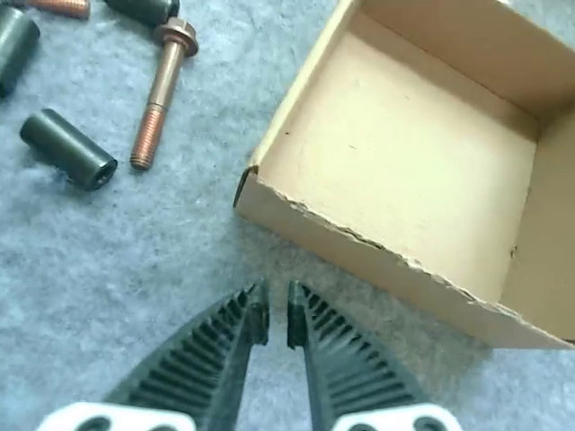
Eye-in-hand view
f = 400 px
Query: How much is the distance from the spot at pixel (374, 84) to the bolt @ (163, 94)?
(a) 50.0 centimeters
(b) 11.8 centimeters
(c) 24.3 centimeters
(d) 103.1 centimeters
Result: (b)
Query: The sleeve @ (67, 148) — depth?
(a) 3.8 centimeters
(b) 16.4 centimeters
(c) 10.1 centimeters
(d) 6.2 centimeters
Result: (b)
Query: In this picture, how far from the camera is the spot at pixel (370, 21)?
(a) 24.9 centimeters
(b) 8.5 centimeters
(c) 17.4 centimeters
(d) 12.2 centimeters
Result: (a)
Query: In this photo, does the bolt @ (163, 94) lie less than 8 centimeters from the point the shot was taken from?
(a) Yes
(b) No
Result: (b)
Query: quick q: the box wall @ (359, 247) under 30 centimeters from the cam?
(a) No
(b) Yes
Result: (b)
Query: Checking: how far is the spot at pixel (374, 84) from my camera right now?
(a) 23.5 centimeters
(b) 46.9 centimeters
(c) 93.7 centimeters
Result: (a)
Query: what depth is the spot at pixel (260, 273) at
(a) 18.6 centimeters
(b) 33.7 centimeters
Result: (a)
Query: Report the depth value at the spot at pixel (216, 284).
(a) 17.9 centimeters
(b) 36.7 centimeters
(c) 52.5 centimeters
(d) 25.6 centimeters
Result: (a)
